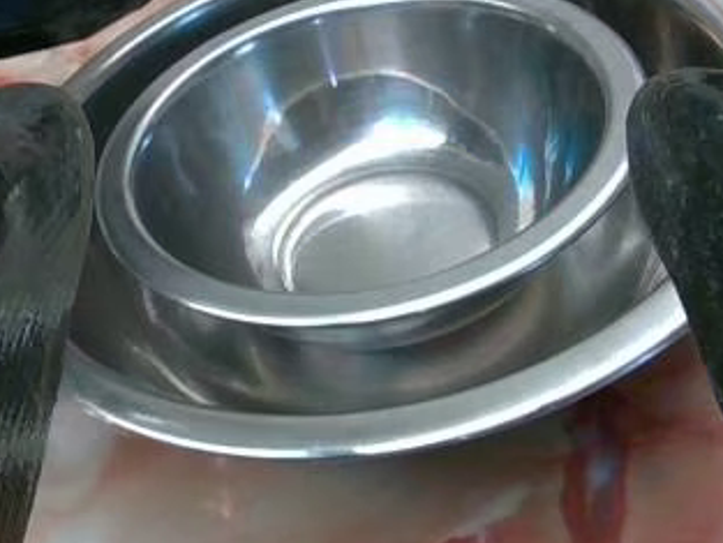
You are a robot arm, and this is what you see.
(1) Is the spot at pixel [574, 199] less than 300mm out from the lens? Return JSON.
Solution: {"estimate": true}
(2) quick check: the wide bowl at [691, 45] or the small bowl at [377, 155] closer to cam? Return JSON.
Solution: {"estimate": "wide bowl"}
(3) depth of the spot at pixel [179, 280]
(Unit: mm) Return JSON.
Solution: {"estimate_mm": 171}
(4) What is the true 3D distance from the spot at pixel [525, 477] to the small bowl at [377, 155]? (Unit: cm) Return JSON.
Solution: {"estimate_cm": 8.2}
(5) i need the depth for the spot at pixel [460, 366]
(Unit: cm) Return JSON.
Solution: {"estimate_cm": 17.7}
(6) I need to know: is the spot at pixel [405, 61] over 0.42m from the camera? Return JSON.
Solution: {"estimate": false}
